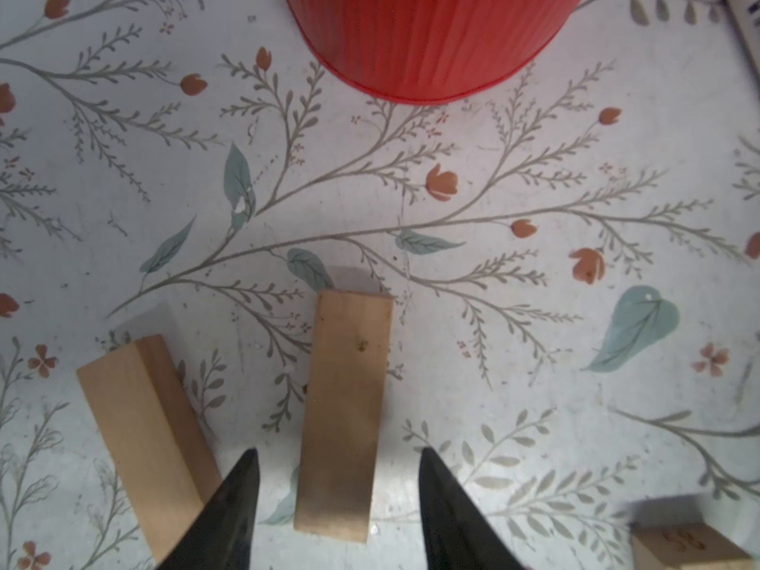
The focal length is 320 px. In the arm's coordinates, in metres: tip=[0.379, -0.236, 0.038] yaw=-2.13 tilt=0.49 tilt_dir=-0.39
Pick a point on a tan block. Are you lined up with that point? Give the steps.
Tan block: pixel (343, 414)
Where the gripper would land: (338, 452)
Offset right in the picture ~ 0.002 m
Offset up in the picture ~ 0.012 m
Picture right, in the arm's axes = (cos(yaw), sin(yaw)) = (cos(-2.13), sin(-2.13)) = (-0.531, -0.848)
Picture up, in the arm's axes = (-sin(yaw), cos(yaw)) = (0.848, -0.531)
Move = offset right * picture right + offset up * picture up = 0.002 * (-0.531, -0.848) + 0.012 * (0.848, -0.531) = (0.009, -0.008) m
Target = tip + move = (0.379, -0.236) + (0.009, -0.008) = (0.388, -0.244) m
Length of the move = sqrt(0.009**2 + (-0.008)**2) = 0.012 m
Lined up (within 0.02 m)? 0.012 < 0.02, so yes
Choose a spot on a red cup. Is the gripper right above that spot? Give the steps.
Red cup: pixel (423, 43)
Where the gripper would land: (338, 452)
Offset right in the picture ~ 0.025 m
Offset up in the picture ~ 0.110 m
Picture right, in the arm's axes = (cos(yaw), sin(yaw)) = (cos(-2.13), sin(-2.13)) = (-0.531, -0.848)
Picture up, in the arm's axes = (-sin(yaw), cos(yaw)) = (0.848, -0.531)
Move = offset right * picture right + offset up * picture up = 0.025 * (-0.531, -0.848) + 0.110 * (0.848, -0.531) = (0.080, -0.080) m
Target = tip + move = (0.379, -0.236) + (0.080, -0.080) = (0.459, -0.316) m
Length of the move = sqrt(0.080**2 + (-0.080)**2) = 0.113 m
Lined up (within 0.02 m)? 0.113 >= 0.02, so no
